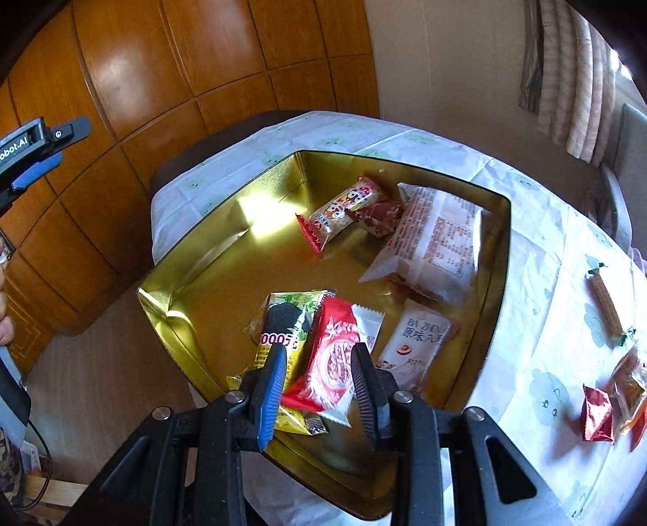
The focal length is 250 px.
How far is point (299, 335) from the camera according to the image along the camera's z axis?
16.8cm

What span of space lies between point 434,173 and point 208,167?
1.604ft

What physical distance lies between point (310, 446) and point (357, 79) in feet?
5.703

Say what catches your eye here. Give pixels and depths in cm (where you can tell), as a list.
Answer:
- tablecloth [538,324]
- red-and-white packet [331,364]: 15.7 cm
- gold tin [193,283]: 25.9 cm

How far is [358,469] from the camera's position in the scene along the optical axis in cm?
12.8

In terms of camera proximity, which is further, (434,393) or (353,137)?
(353,137)

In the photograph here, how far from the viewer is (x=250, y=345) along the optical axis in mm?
203

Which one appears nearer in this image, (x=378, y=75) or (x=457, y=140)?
(x=457, y=140)

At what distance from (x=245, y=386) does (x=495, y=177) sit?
1.386 feet

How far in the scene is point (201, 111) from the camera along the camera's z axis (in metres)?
0.834

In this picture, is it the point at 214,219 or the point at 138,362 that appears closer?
the point at 214,219

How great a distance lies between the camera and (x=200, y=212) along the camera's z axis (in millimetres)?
360

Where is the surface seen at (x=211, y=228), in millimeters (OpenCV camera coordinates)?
(-122, -61, 260)

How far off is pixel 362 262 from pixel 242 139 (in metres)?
0.573

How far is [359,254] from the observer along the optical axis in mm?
241

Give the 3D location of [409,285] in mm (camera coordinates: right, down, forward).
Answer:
(74, 3, 191)

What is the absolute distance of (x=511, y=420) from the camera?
12.1cm

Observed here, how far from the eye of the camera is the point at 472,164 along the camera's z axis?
316 millimetres
